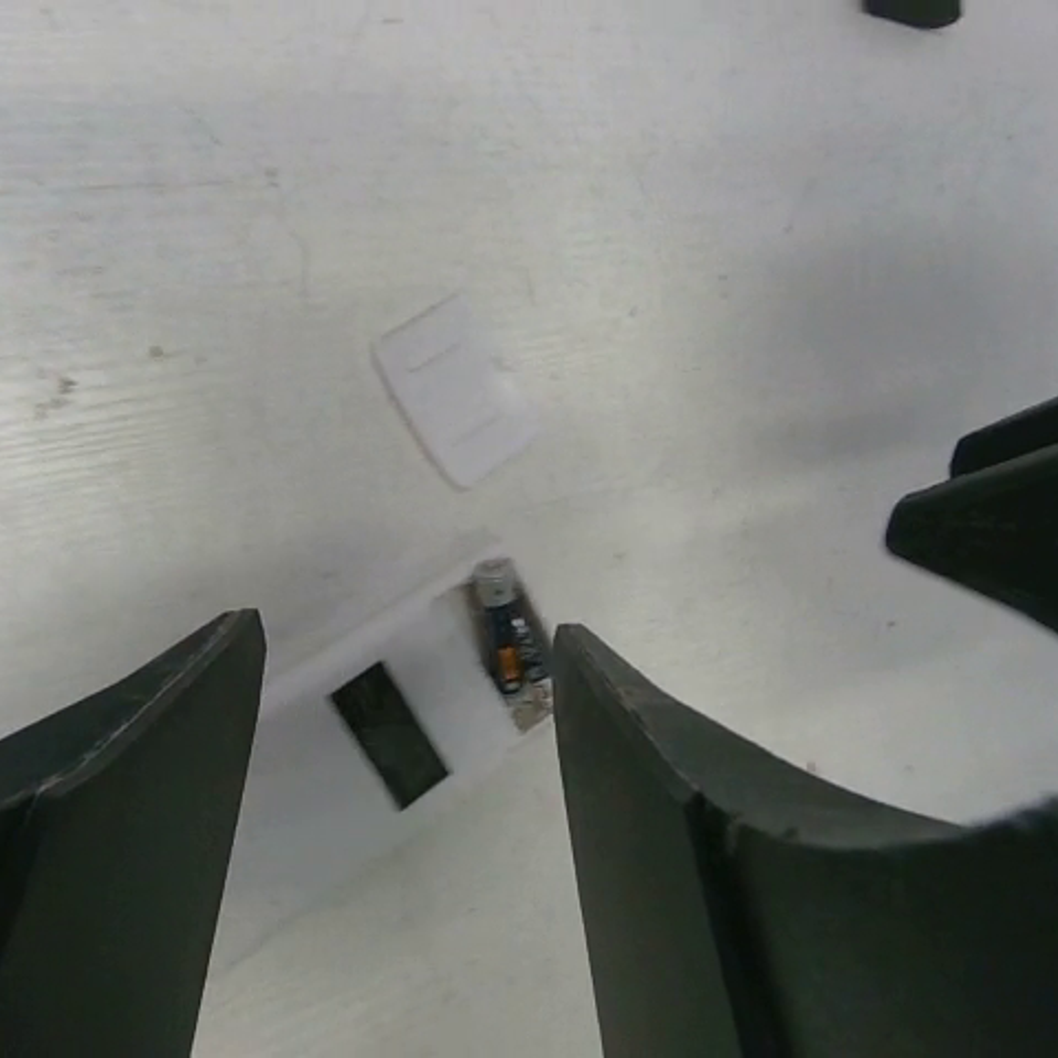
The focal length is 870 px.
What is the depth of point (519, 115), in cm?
25.7
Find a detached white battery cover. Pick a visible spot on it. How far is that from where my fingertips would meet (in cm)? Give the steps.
Where the fingertips would meet: at (402, 638), depth ≈ 14.9 cm
Detached white battery cover: at (468, 413), depth ≈ 25.0 cm
Ahead = object depth - fingertip depth = 25.0 - 14.9 = 10.1 cm
Right of the fingertips ≈ 1.5 cm
Down from the fingertips ≈ -5.3 cm
Straight-line distance = √(ahead² + right² + down²) = √(10.1² + 1.5² + (-5.3)²) = 11.5 cm
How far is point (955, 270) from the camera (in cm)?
32.0
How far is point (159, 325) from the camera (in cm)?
22.0
